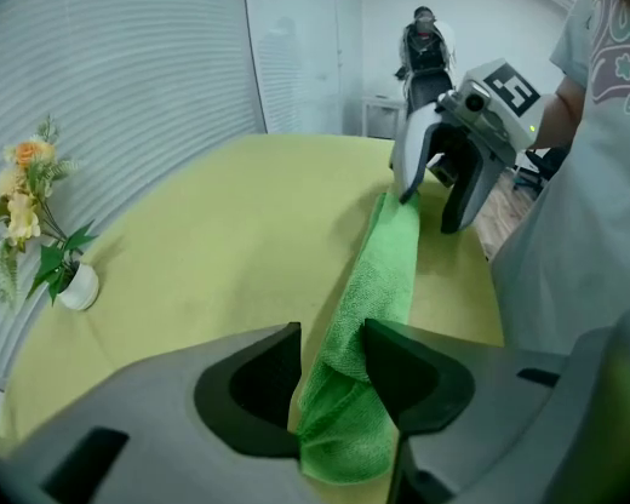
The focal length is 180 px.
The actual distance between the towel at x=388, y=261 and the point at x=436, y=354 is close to 7.0 cm.
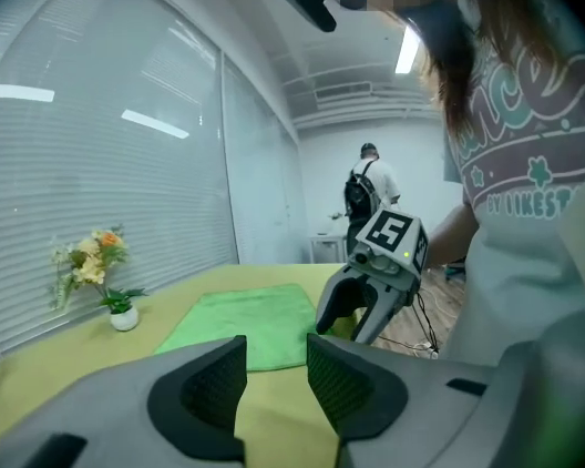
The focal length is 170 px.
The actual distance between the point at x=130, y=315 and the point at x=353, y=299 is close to 43.2 cm.
